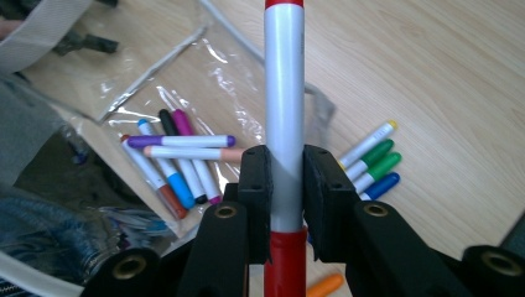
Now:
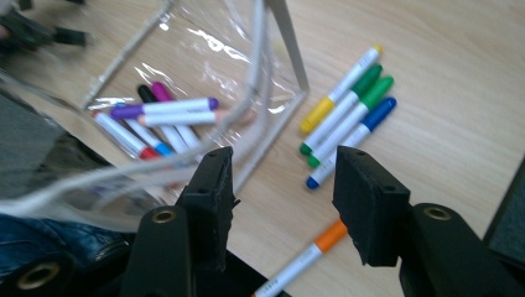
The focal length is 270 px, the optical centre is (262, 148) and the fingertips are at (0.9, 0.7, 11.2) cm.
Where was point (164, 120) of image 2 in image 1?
[181, 154]
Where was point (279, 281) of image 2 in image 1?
out of view
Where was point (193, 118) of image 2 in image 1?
[210, 154]
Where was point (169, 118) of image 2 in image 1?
[186, 152]
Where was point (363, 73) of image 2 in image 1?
[375, 145]
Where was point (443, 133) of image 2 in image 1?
[434, 214]
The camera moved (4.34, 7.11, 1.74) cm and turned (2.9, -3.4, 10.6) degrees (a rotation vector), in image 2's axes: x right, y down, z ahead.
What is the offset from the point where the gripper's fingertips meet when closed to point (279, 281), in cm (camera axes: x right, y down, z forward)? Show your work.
In image 1: out of view, so can't triangulate
Estimated depth: about 27.2 cm
Right of the camera = (x - centre x) * depth / focal length = (279 - 262) * 27.2 / 270 = 1.7 cm
Down from the camera = (y - centre y) * depth / focal length = (281 - 148) * 27.2 / 270 = 13.4 cm
From the fingertips = (right, down, depth) - fingertips = (1.7, 13.4, 27.2) - (0.9, 0.7, 11.2) = (0.8, 12.7, 16.0) cm
Between the fingers? no
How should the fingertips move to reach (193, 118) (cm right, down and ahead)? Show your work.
In image 1: (210, 154)
Lens distortion: small
With the camera's turn undone = (210, 154) rotated by (-2.9, 3.4, -10.6) degrees = (229, 175)
Disparity in y = 175 - 118 = 57 px
Pixels from centre = 175 - 148 = 27 px
Depth = (focal length * move down - pixels from centre * move ahead) / disparity = (270 * 7.11 - 27 * 1.74) / 57 = (1919.7 - 46.98) / 57 = 1872.72 / 57 = 32.9 cm
Right of the camera = (x - centre x) * depth / focal length = (193 - 262) * 32.9 / 270 = -8.4 cm
Down from the camera = (y - centre y) * depth / focal length = (118 - 148) * 32.9 / 270 = -3.7 cm
From the fingertips = (right, down, depth) - fingertips = (-8.4, -3.7, 32.9) - (0.9, 0.7, 11.2) = (-9.3, -4.4, 21.7) cm
Between the fingers? no
